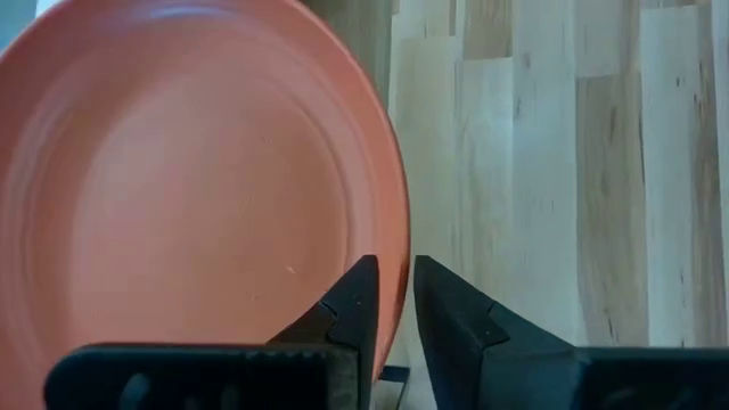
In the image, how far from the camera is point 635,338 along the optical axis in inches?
9.76

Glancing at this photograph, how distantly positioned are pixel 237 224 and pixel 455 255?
17.7 centimetres

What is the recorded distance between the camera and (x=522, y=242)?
272mm

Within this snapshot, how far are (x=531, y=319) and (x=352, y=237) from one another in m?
0.19

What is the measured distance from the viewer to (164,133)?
0.548 ft

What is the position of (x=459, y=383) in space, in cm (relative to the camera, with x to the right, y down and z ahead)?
(1.8, 3.3, 7.0)

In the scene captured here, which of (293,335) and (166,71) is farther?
(166,71)

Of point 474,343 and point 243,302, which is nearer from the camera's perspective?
point 474,343

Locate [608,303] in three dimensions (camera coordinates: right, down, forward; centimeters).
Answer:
(16.8, 6.6, 25.4)

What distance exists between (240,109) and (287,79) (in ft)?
0.09

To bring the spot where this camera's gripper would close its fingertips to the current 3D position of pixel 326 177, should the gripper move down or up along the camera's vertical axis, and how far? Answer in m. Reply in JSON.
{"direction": "up", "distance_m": 0.031}

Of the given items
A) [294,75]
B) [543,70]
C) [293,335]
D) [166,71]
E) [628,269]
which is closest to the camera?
[293,335]

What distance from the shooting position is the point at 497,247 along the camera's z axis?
275mm

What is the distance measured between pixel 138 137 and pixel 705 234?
346 millimetres

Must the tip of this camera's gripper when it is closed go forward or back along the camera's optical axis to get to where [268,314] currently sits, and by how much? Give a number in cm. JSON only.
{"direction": "forward", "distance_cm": 4.0}

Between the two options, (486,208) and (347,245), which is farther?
(486,208)

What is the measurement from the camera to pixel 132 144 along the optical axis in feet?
0.56

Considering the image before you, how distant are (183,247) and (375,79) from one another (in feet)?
0.71

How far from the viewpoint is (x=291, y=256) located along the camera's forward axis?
0.491 ft

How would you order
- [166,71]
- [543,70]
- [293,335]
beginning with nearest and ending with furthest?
[293,335]
[166,71]
[543,70]

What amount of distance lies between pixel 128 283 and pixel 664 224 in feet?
1.07

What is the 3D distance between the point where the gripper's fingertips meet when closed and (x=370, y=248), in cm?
2.8

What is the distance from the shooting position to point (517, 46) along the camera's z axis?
0.947 feet

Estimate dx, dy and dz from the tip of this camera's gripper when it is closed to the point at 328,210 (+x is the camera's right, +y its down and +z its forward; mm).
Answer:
(-25, -18, 37)

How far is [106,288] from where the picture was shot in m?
0.17

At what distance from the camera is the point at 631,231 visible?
0.839 ft

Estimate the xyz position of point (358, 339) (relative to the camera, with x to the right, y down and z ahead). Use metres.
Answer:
(-0.001, 0.022, 0.061)
